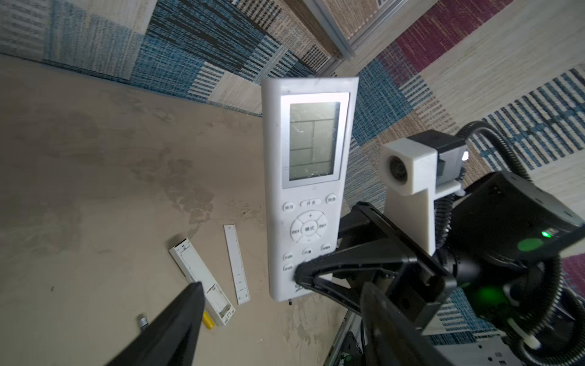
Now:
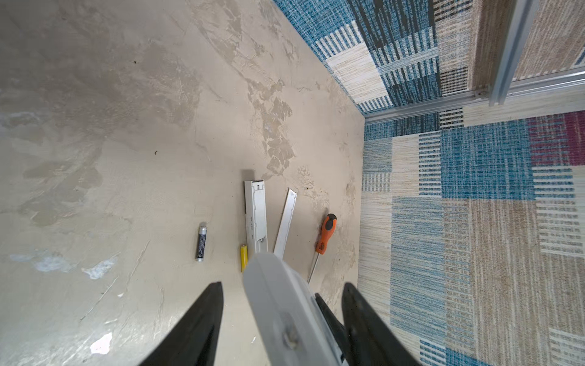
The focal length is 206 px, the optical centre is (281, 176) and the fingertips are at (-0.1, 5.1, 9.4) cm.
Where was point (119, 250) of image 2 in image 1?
out of view
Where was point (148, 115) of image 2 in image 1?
[27, 262]
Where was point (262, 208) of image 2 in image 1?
[198, 261]
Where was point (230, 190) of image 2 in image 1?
[159, 266]
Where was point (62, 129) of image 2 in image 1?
out of view
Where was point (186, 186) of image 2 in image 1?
[106, 294]
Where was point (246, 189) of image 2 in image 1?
[174, 256]
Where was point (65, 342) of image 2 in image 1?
out of view
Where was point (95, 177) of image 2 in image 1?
out of view
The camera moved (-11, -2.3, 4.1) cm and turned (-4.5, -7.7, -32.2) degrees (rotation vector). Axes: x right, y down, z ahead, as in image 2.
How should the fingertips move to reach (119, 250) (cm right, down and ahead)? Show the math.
Match in image 1: out of view, so can't triangulate
Depth by eye: about 21.3 cm
Right of the camera: about -16.8 cm
Down from the camera: about 7.2 cm
Offset = (right, down, depth) - fingertips = (-16.8, 7.2, 21.3) - (-0.1, 5.1, 9.4) = (-16.7, 2.1, 11.9) cm
If I closed now, would that point be between the fingertips? no
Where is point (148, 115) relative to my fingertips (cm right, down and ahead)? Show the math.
Match in image 1: (27, 262)
Lens distortion: small
Without the rotation = (27, 262) rotated by (4.5, 7.7, 32.2) degrees = (86, 115)
Shift in x = 86 - 148 = -62 px
Pixels from centre = 86 - 281 = -195 px
Depth = (focal length * move right - pixels from centre * move ahead) / shift = (206 * (-11) - (-195) * 4.1) / (-62) = (-2266 - (-799.5)) / (-62) = -1466.5 / (-62) = 23.7 cm
Right of the camera: about -15.3 cm
Down from the camera: about -6.6 cm
Offset = (right, down, depth) - fingertips = (-15.3, -6.6, 23.7) - (-0.1, 5.1, 9.4) = (-15.2, -11.7, 14.3) cm
If I closed now, would that point be between the fingertips? no
